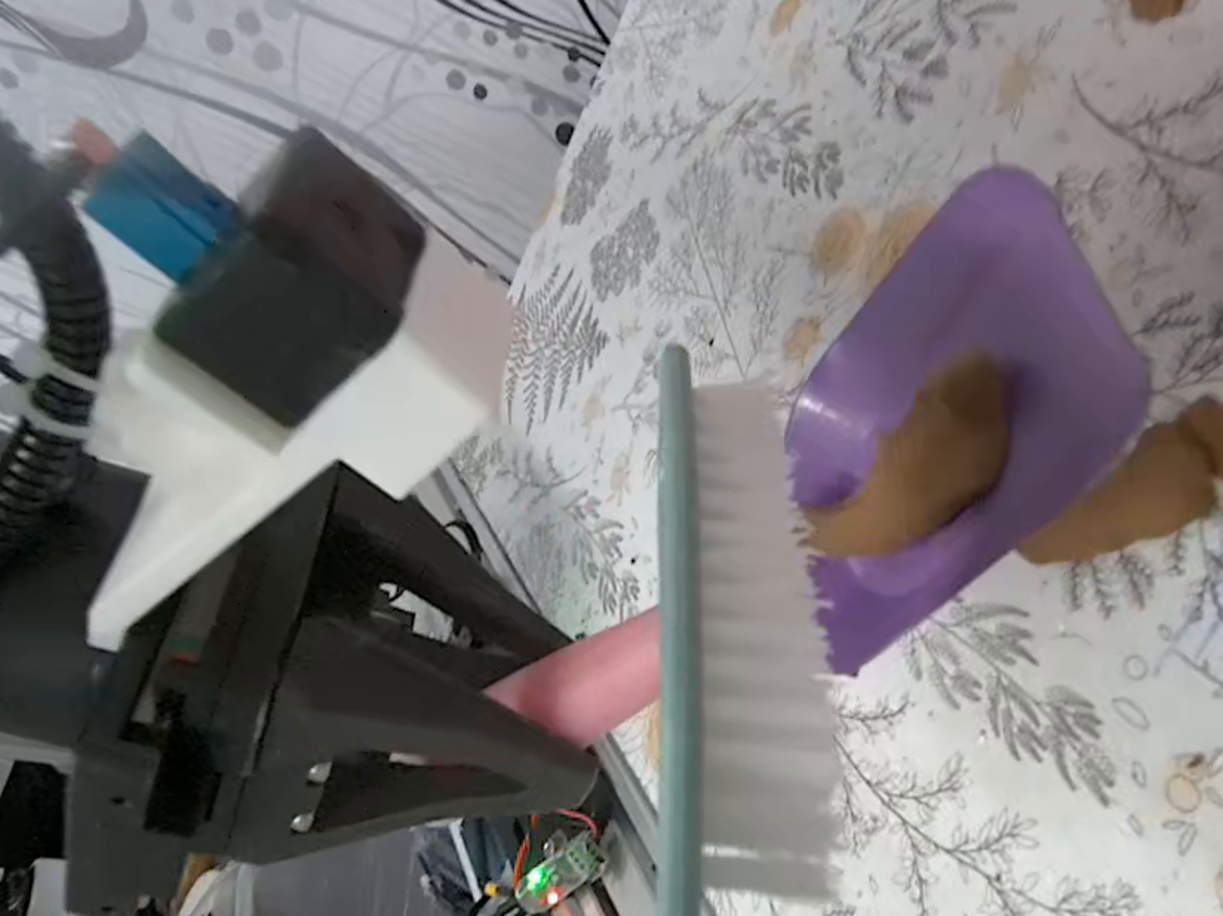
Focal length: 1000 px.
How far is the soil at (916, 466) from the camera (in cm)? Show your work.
Physical size ≈ 2.1 cm
Opposite edges: (881, 434), (963, 510)
Apparent size = sqrt((963 - 881)^2 + (510 - 434)^2) = 112 px
Depth = focal length * physical size / apparent size = 1000 * 2.1 / 112 = 18.8 cm
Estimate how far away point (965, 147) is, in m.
0.366
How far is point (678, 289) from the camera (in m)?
0.507
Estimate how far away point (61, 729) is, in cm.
20.0
